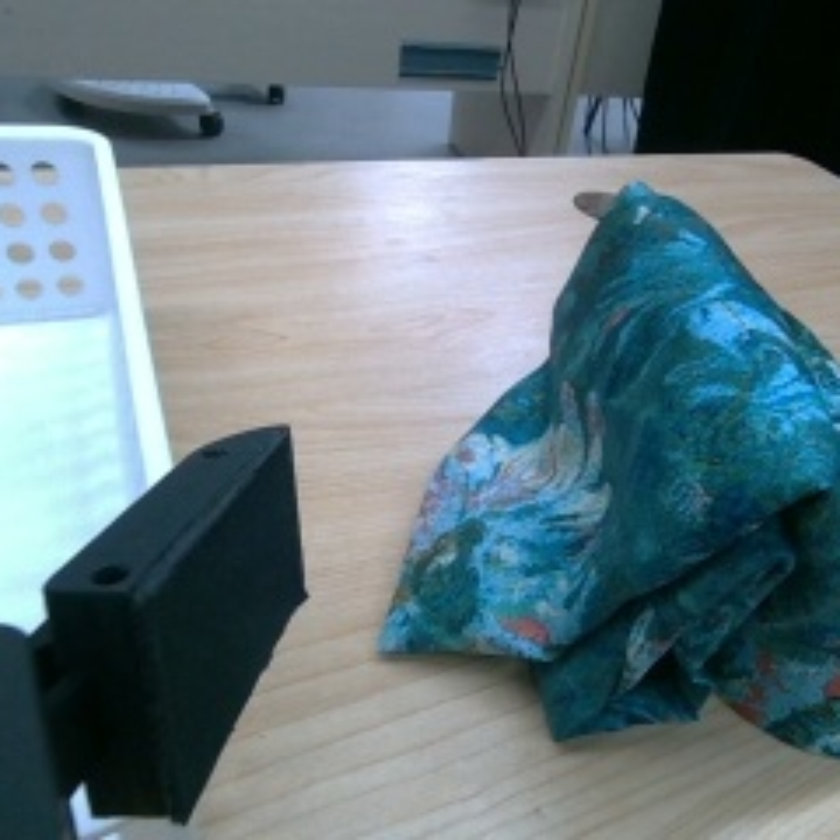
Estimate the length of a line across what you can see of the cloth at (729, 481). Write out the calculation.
Physical size ≈ 14.0 cm
Edges: (601, 730), (809, 329)
Apparent size = √((809 − 601)² + (730 − 329)²) = 452 px
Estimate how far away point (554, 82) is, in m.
1.539
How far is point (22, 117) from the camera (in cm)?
168.2
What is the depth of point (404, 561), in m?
0.223
